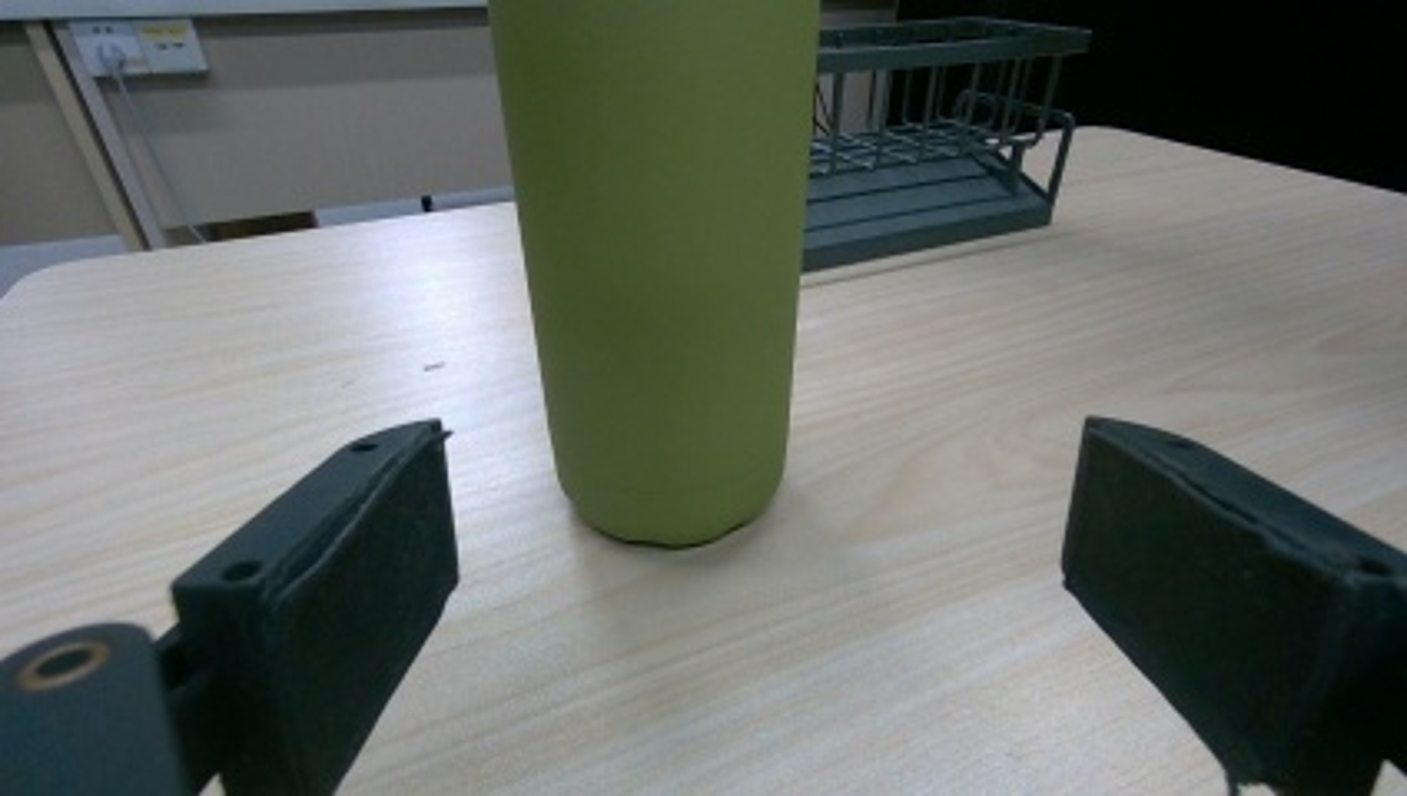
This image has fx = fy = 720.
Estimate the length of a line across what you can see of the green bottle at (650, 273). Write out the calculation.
Physical size ≈ 6.5 cm
Edge pixels: (529, 273), (798, 273)
Size in pixels = 798 - 529 = 269 px
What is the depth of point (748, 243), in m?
0.161
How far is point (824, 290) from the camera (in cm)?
35.3
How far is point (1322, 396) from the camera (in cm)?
27.1
